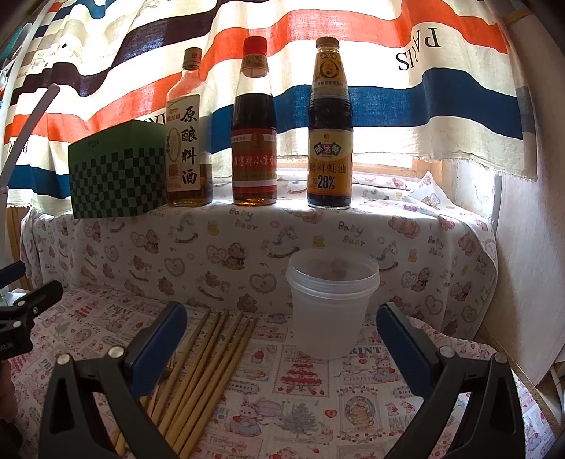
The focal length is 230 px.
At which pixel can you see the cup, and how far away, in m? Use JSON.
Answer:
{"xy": [330, 303], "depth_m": 0.184}

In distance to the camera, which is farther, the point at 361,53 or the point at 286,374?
the point at 361,53

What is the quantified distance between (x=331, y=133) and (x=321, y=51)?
0.125 m

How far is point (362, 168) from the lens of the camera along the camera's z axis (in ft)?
1.292

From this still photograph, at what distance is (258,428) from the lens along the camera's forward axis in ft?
0.422

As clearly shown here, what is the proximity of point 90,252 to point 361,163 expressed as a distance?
542mm

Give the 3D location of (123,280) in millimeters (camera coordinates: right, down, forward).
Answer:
(-277, 86, 311)

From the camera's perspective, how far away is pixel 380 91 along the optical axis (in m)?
0.266

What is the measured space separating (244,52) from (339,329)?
1.232 ft

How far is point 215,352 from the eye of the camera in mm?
216

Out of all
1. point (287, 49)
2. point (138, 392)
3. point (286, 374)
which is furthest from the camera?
point (287, 49)

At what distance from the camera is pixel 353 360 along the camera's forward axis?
0.208 m

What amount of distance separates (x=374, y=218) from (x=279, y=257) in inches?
4.99

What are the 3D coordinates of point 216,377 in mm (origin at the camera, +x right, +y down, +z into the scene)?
(-66, 145, 179)

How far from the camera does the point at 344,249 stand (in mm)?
266

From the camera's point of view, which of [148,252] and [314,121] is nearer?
[314,121]

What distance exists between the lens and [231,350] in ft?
0.727

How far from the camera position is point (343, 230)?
0.259m

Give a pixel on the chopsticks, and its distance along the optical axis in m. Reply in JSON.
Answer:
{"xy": [211, 358], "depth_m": 0.210}
